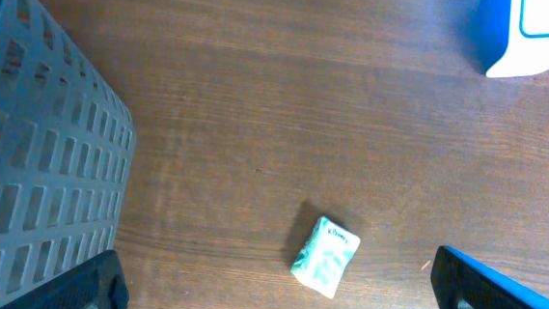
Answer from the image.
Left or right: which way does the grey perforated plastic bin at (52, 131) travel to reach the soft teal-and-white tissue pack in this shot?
right
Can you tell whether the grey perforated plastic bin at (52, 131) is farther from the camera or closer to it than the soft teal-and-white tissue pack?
closer
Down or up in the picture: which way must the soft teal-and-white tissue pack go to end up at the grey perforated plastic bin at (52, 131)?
up
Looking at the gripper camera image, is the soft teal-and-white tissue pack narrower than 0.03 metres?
no
